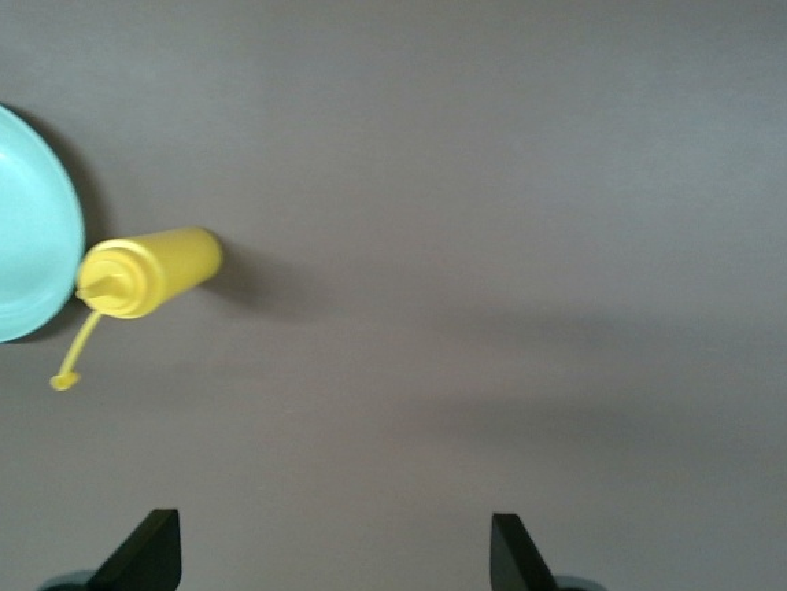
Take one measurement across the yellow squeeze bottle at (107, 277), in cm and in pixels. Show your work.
Real size ≈ 4.5 cm
Endpoints: (88, 253), (138, 317)
Size in the image = √((138 − 88)² + (317 − 253)²) = 81 px
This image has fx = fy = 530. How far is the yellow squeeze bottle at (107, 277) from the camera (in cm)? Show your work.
Distance from the camera = focal length × real size / size in the image = 530 × 4.5 / 81 = 29.4 cm
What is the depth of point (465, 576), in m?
0.527
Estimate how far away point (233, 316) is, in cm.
45.6
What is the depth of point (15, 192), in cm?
42.2
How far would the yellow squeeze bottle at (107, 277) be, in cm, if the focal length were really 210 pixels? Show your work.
Distance from the camera = focal length × real size / size in the image = 210 × 4.5 / 81 = 11.7 cm
